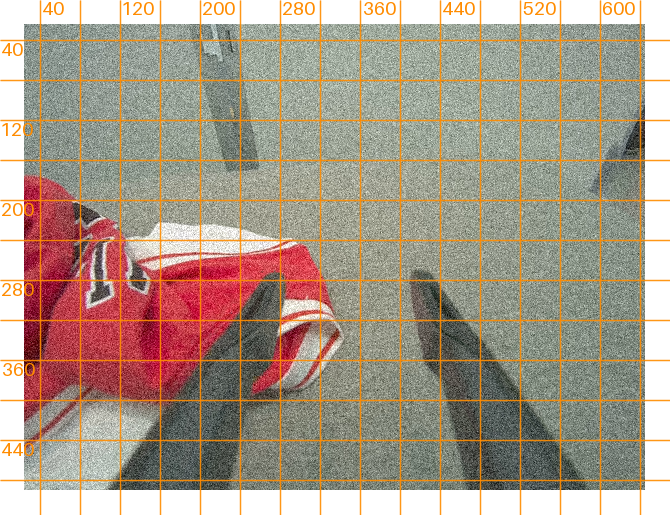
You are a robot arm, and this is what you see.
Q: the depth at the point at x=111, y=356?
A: 0.128 metres
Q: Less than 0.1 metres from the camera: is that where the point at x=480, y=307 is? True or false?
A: false
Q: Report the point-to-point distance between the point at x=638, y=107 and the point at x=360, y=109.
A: 0.733 metres
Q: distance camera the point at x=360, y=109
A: 0.685 metres
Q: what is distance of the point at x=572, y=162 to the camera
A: 0.856 metres
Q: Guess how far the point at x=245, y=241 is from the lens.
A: 0.231 metres
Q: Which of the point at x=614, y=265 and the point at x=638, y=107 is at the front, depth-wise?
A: the point at x=614, y=265
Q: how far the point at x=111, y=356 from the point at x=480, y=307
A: 0.207 metres
